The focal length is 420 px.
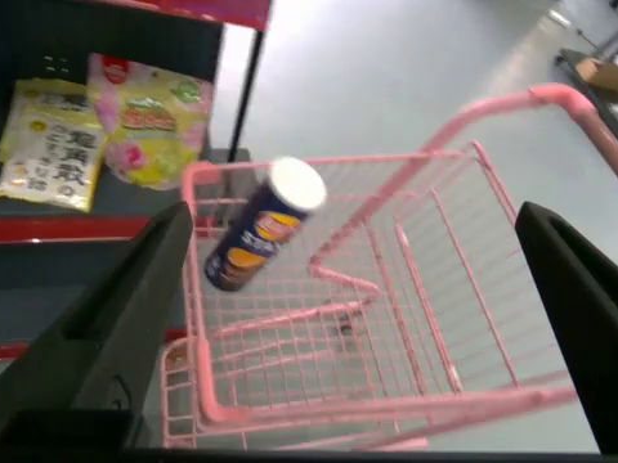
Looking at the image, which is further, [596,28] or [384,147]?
[596,28]

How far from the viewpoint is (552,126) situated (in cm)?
223.0

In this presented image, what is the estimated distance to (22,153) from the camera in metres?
0.670

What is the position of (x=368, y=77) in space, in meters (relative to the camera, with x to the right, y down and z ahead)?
(0.276, -0.715, 1.995)

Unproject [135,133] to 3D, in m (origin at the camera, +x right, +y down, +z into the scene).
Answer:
(-0.266, -0.149, 0.657)

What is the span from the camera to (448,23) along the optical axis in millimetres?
2529

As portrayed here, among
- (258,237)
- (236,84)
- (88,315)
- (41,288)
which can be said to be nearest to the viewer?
(88,315)

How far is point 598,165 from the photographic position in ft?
7.176

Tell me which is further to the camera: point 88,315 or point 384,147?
point 384,147

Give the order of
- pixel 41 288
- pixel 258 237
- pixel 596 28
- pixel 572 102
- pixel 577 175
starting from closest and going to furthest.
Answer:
1. pixel 258 237
2. pixel 572 102
3. pixel 41 288
4. pixel 577 175
5. pixel 596 28

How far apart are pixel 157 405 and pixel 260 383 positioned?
243mm

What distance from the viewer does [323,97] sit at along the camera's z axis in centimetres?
182.1

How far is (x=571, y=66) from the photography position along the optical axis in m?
2.619

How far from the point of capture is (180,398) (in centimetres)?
100.4

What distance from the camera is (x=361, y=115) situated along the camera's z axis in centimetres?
183.8

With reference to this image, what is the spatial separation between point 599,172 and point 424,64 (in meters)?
1.055

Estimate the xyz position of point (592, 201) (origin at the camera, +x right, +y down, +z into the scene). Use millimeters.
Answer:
(1363, -143, 2020)

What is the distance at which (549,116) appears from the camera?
7.457 feet

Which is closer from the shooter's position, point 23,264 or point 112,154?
point 112,154

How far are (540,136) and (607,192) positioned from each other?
42.5 centimetres

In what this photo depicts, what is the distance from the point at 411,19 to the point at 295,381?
2135 mm

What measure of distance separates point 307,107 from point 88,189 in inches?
47.63

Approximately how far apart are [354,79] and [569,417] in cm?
156.8
